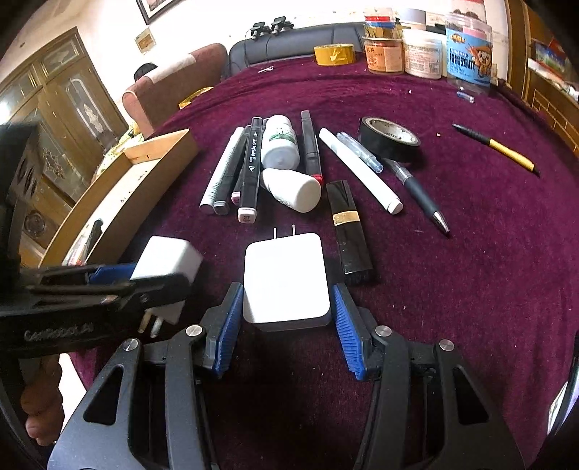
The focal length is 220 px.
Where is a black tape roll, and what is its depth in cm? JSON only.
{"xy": [384, 137], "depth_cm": 15.1}
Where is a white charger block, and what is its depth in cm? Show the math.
Location: (286, 294)
Edge pixels: (244, 288), (326, 278)
Size in the image = sqrt((326 - 244)^2 + (288 - 278)^2) = 83 px
Actual size ≈ 4.3 cm
Distance = focal length * actual size / size in the image = 220 * 4.3 / 83 = 11.4 cm
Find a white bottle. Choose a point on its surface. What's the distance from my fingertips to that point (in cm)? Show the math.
Where the fingertips would meet: at (288, 297), depth ≈ 12.9 cm
White bottle: at (298, 191), depth ≈ 14.5 cm
Ahead = object depth - fingertip depth = 14.5 - 12.9 = 1.6 cm
Right of the fingertips ≈ 0.7 cm
Down from the fingertips ≈ -6.6 cm
Total distance = sqrt(ahead^2 + right^2 + down^2) = sqrt(1.6^2 + 0.7^2 + (-6.6)^2) = 6.8 cm
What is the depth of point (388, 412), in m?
0.040
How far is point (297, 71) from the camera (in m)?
0.434
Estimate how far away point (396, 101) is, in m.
0.247
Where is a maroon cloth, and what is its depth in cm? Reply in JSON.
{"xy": [284, 391], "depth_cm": 9.8}
